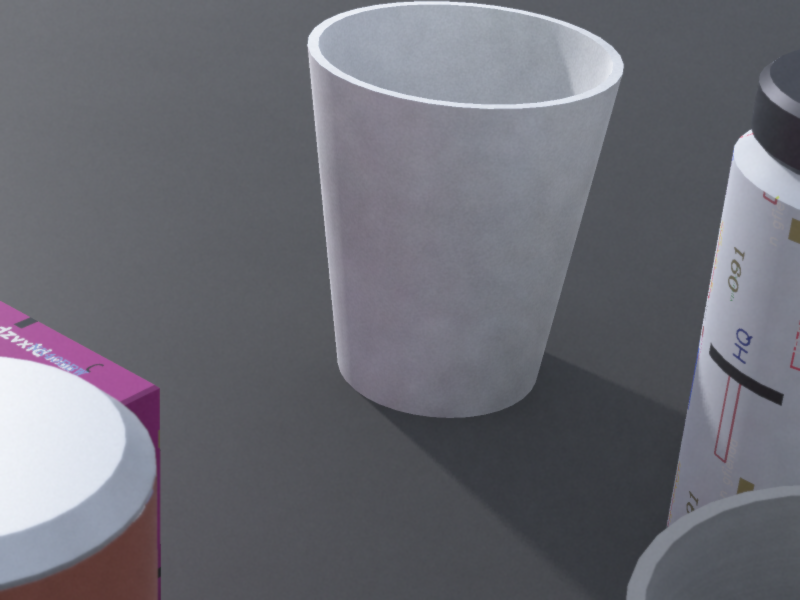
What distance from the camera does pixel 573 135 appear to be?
16.98 inches

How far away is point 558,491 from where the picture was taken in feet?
1.46

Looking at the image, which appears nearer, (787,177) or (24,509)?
(24,509)

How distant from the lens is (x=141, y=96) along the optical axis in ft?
2.26

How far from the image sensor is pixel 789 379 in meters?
0.35

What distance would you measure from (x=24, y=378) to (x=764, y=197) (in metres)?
0.18

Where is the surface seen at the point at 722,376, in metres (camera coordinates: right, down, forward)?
(0.075, 0.018, 0.370)

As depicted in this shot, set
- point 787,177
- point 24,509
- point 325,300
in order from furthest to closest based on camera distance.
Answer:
1. point 325,300
2. point 787,177
3. point 24,509

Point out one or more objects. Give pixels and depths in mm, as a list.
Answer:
- cup [453, 192]: 429 mm

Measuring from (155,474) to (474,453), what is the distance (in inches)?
9.88

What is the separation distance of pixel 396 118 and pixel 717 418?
0.384ft

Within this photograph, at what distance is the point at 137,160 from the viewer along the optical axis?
2.060 ft

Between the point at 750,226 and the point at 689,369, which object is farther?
the point at 689,369

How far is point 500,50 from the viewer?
1.620 ft

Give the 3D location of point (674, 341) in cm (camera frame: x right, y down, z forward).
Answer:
(9.1, 1.4, 52.6)

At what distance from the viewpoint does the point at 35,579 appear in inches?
7.62

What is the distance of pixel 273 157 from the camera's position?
25.18 inches

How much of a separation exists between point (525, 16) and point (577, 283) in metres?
0.11
